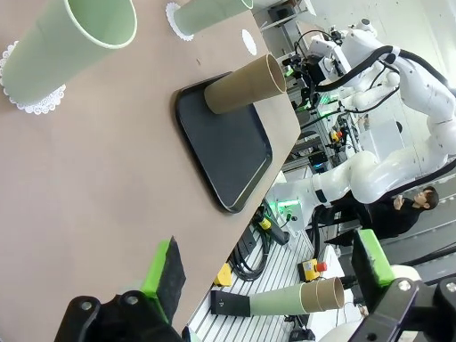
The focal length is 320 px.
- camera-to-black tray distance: 69.2 cm
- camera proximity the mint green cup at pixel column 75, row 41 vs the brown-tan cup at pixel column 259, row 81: the mint green cup
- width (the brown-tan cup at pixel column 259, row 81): 7.2 cm
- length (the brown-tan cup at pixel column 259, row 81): 16.8 cm
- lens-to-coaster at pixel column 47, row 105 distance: 31.1 cm
